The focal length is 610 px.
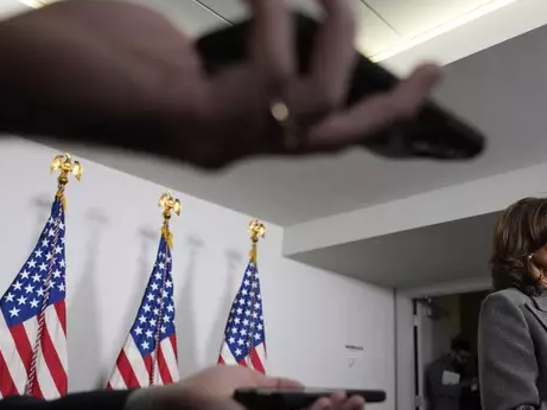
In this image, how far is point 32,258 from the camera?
2155 mm

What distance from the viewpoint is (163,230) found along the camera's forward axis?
2590 millimetres

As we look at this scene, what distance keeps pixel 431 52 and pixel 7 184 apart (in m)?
1.62

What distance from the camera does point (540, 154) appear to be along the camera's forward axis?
243cm

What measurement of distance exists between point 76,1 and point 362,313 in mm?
3696

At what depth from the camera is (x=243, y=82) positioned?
0.87 feet

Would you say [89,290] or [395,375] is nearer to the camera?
[89,290]

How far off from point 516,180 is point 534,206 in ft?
4.47

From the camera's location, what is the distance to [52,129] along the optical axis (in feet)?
0.84

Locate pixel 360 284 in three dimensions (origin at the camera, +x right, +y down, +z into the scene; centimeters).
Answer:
(56, 51, 387)

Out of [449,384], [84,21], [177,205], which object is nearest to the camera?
[84,21]

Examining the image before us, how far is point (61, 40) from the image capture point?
0.25 m

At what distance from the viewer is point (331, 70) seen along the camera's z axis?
0.90ft

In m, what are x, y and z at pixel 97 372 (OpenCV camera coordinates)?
(-0.70, 0.67, 2.47)

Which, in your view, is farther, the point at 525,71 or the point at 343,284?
the point at 343,284

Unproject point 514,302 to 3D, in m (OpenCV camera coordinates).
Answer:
(0.46, 0.19, 1.14)

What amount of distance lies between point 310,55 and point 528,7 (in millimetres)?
1656

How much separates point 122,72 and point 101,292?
95.4 inches

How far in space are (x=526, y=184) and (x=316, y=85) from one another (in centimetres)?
251

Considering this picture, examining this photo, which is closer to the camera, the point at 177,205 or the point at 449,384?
the point at 177,205

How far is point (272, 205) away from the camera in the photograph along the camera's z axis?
122 inches

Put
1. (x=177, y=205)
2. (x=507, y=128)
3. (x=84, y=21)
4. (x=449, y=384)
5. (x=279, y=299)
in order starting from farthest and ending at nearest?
1. (x=449, y=384)
2. (x=279, y=299)
3. (x=177, y=205)
4. (x=507, y=128)
5. (x=84, y=21)

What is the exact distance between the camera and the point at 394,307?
162 inches
